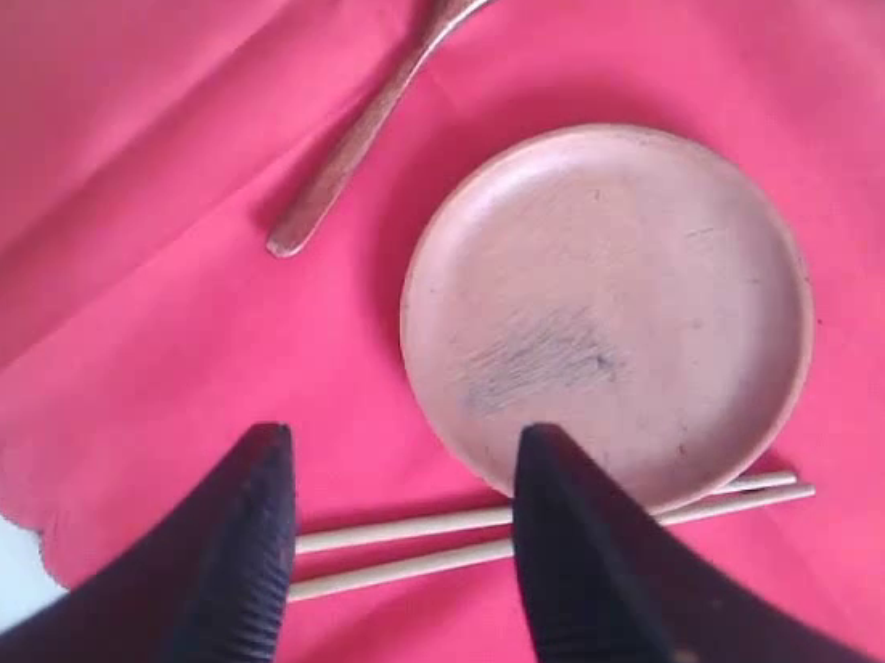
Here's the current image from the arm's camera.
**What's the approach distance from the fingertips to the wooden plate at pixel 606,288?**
About 178 mm.

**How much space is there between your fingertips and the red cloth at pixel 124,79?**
About 255 mm.

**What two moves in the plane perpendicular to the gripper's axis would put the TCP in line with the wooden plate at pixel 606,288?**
Right by 79 mm, down by 42 mm.

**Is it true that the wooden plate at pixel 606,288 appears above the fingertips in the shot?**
Yes.

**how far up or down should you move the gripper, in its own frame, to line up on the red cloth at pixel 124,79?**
Up by 30 mm.

